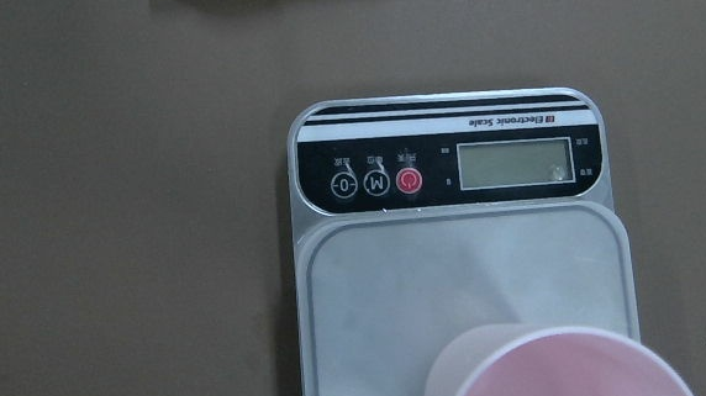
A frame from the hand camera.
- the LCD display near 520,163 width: 0.8 inches.
